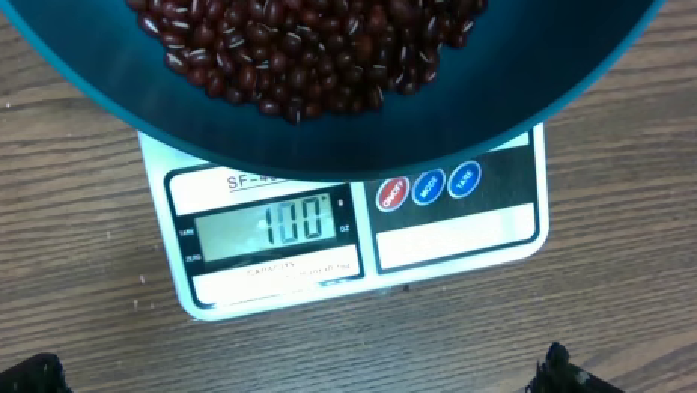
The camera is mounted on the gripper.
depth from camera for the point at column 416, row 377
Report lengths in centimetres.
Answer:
Maybe 22 centimetres.
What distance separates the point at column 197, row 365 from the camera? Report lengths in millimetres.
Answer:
Around 204 millimetres.
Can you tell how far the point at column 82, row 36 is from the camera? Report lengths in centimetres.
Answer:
Roughly 11 centimetres.
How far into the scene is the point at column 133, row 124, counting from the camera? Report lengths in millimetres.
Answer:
It's about 97 millimetres away.
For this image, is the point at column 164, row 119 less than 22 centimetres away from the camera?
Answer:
yes
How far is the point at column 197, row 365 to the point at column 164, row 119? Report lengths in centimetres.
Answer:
My estimate is 13 centimetres.
